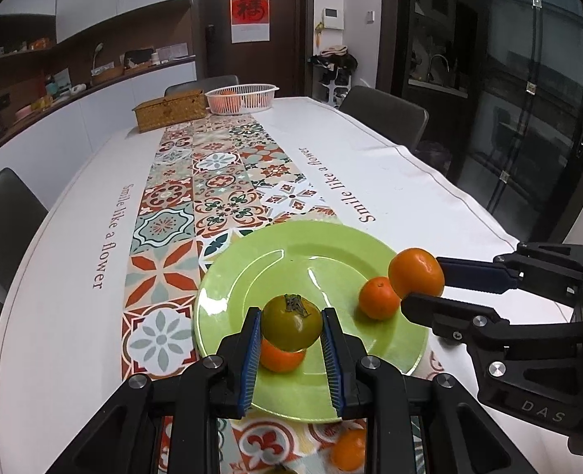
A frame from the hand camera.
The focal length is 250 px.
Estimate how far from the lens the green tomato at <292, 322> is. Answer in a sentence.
The camera is 103 millimeters from the green tomato at <292, 322>.
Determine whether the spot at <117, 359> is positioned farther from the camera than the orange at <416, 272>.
Yes.
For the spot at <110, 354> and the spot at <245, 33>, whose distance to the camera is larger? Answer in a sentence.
That's the spot at <245, 33>.
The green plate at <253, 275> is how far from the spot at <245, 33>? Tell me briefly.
Best guess: 2286 millimeters.
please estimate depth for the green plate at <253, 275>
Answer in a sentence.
Its depth is about 258 millimeters.
